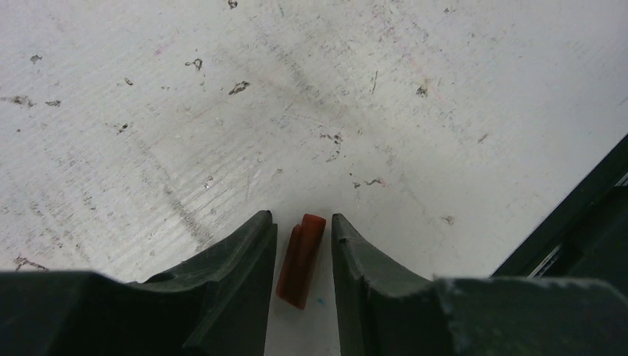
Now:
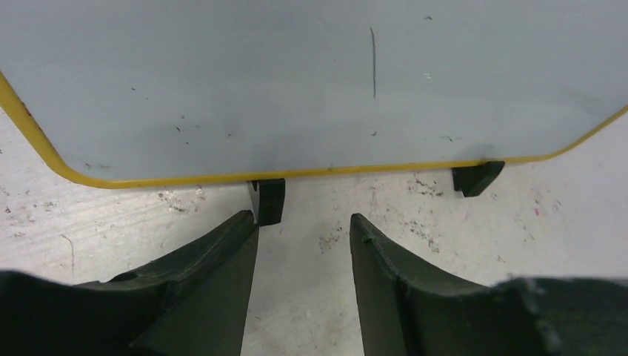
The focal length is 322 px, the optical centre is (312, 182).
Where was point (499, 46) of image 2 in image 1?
out of view
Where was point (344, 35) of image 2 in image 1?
out of view
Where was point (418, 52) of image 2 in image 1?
out of view
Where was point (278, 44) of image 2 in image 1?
out of view
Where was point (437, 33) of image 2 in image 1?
out of view
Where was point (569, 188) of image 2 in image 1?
out of view
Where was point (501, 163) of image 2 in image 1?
out of view
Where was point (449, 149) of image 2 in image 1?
out of view
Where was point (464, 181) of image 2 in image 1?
out of view
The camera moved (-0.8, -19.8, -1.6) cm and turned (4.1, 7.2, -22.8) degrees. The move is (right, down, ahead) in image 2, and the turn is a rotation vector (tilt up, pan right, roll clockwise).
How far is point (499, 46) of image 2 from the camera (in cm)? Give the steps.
Match in image 1: out of view, so can't triangulate
Depth by eye ≈ 12.2 cm
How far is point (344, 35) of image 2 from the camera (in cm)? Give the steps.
Match in image 1: out of view, so can't triangulate
Depth by eye ≈ 10.3 cm
